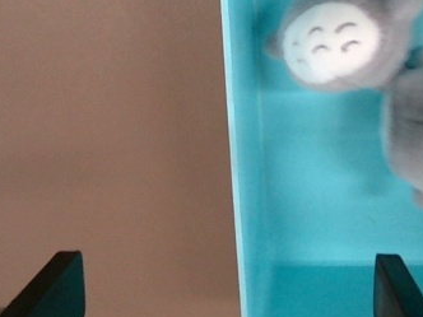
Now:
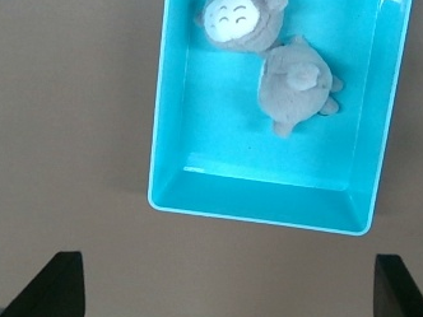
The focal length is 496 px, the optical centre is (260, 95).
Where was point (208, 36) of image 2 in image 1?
[293, 75]
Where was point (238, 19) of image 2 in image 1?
[346, 45]
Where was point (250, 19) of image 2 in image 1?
[366, 43]
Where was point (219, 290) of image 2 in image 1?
out of view
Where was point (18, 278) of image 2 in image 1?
out of view
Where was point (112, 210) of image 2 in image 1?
out of view
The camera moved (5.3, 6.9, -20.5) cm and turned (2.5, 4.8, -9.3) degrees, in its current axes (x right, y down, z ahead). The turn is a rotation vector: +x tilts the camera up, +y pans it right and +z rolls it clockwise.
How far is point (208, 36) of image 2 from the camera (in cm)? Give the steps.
Same point in image 1: (293, 75)
Lens distortion: small
Without the rotation = (293, 75) rotated by (-2.5, -4.8, 9.3) degrees = (253, 99)
Disparity in y = 99 - 36 = 63 px
Pixels from centre = 99 - 95 = 4 px
Depth = (focal length · move down - pixels from centre · move ahead) / disparity = (496 · 6.9 - 4 · (-20.5)) / 63 = (3422.4 - (-82)) / 63 = 3504.4 / 63 = 55.6 cm
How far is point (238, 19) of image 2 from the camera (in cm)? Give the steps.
Same point in image 1: (346, 45)
Lens distortion: small
Without the rotation = (346, 45) rotated by (-2.5, -4.8, 9.3) degrees = (309, 78)
Disparity in x = 309 - 238 = 71 px
Pixels from centre = 309 - 260 = 49 px
Depth = (focal length · move right - pixels from centre · move ahead) / disparity = (496 · 5.3 - 49 · (-20.5)) / 71 = (2628.8 - (-1004.5)) / 71 = 3633.3 / 71 = 51.2 cm
